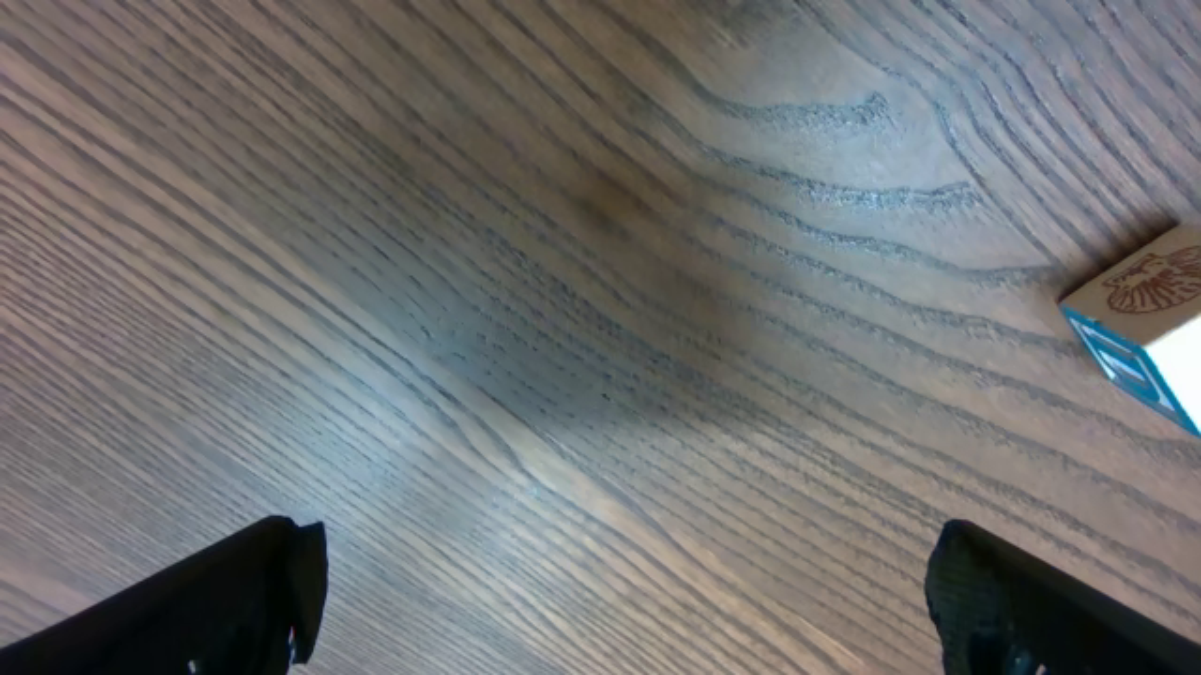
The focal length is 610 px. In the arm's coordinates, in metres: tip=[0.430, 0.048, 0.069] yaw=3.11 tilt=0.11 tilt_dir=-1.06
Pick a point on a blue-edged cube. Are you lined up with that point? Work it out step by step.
Blue-edged cube: at (1132, 312)
Going straight down, the gripper lands at: (614, 366)
Error right in the image ≈ 0.112 m
Error up in the image ≈ 0.027 m
Image right, in the arm's axes = (cos(yaw), sin(yaw)) = (cos(3.11), sin(3.11)) = (-1.000, 0.032)
Image up, in the arm's axes = (-sin(yaw), cos(yaw)) = (-0.032, -1.000)
Move = error right · image right + error up · image up = 0.112 · (-1.000, 0.032) + 0.027 · (-0.032, -1.000) = (-0.113, -0.023) m
Goal = tip + move = (0.430, 0.048) + (-0.113, -0.023) = (0.317, 0.025) m
Distance to move = √((-0.113)² + (-0.023)²) = 0.115 m
Lined up (within 0.02 m)? 0.115 ≥ 0.02, so no
